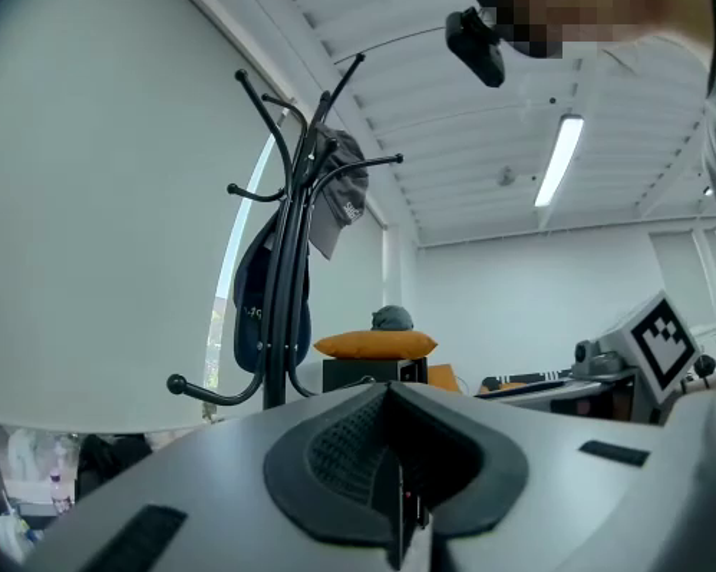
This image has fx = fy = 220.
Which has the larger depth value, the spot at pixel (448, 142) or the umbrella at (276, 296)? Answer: The spot at pixel (448, 142)
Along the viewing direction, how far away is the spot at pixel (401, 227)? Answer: 2.68 meters
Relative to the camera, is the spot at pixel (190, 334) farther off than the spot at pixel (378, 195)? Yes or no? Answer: No
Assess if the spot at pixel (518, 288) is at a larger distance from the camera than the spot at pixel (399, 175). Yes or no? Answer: Yes
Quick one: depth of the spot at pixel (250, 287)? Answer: 0.36 meters
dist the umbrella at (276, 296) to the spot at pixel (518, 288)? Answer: 3.27 meters
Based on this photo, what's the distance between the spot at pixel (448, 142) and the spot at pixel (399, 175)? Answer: 0.66 meters
